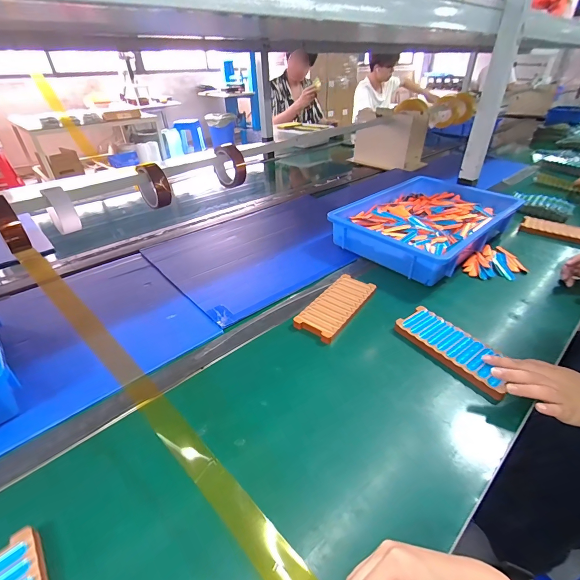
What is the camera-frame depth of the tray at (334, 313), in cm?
58.2
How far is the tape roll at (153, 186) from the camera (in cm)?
67.7
